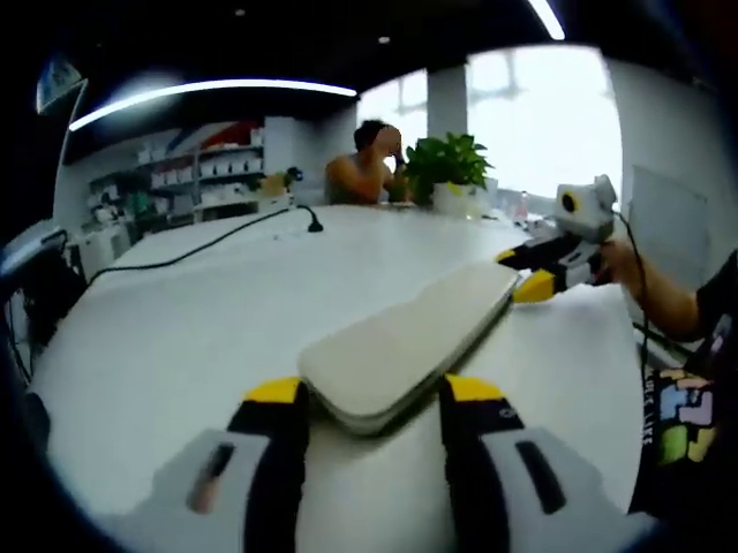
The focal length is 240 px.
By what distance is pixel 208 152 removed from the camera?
3.31 metres

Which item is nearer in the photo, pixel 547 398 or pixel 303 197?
pixel 547 398

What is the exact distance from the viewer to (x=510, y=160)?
2035mm

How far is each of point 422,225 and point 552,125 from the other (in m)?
2.23

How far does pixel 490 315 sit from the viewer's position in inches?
6.55

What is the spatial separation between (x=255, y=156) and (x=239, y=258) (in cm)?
480.3

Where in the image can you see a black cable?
[196, 248]

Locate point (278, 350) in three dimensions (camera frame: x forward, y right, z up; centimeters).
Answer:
(15.2, -6.7, -5.4)

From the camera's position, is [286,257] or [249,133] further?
[249,133]

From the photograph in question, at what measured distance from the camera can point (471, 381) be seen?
0.10 m

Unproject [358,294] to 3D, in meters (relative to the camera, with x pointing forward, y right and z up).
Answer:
(0.242, -0.017, -0.022)

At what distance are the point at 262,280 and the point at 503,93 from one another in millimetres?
2908

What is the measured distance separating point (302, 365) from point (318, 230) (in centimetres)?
45.3

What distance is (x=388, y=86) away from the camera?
10.036 feet

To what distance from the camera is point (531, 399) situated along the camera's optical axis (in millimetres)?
106

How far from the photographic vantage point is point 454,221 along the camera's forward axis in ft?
2.51

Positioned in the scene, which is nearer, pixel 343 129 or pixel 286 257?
pixel 286 257

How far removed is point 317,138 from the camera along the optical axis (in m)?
4.73

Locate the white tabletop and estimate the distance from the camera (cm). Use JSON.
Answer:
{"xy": [174, 333], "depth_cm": 14.9}

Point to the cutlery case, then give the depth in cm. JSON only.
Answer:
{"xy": [406, 340], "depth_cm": 12.3}
